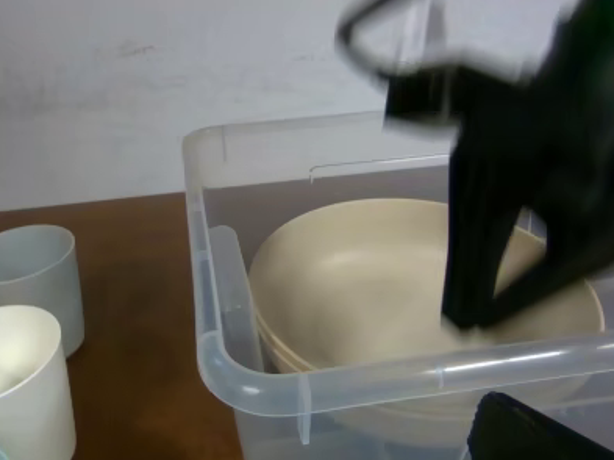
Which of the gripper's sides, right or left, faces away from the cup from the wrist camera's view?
right
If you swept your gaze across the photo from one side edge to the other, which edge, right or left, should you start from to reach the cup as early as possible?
left
